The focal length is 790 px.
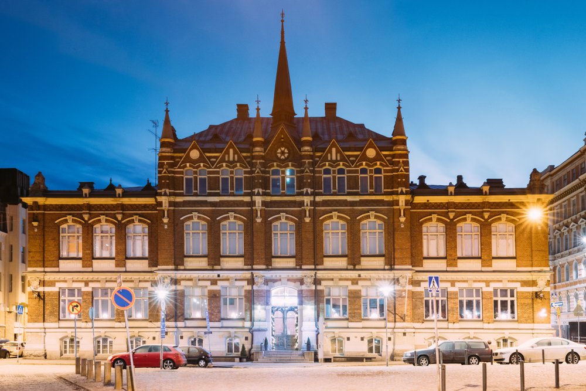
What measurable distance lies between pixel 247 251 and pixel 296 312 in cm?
536

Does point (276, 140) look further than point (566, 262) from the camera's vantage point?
No

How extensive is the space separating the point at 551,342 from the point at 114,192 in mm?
30960

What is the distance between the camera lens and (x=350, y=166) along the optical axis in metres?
54.5

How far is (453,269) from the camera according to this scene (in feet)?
179

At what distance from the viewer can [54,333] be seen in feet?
180

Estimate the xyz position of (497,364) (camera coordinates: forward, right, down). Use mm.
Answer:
(36906, 9615, 7951)

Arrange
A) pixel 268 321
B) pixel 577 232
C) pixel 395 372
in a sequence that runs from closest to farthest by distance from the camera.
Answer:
pixel 395 372 → pixel 268 321 → pixel 577 232

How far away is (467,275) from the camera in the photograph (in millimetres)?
54375

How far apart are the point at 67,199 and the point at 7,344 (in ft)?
40.5

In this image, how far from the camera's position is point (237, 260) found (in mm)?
54500

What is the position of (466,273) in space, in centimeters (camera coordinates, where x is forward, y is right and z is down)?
(5431, 1196, 538)

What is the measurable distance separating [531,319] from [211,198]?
2356 centimetres

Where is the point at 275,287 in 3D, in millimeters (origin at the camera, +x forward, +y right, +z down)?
(54031, -1228, 6323)

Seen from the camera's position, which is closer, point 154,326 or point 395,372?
point 395,372

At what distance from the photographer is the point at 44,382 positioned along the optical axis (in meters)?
31.1

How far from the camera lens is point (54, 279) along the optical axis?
55219mm

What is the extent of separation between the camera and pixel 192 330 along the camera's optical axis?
177 feet

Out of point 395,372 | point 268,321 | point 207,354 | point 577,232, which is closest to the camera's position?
point 395,372

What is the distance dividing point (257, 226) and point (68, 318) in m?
14.8

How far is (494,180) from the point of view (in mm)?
58406

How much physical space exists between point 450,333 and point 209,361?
18411 mm

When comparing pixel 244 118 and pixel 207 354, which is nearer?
pixel 207 354
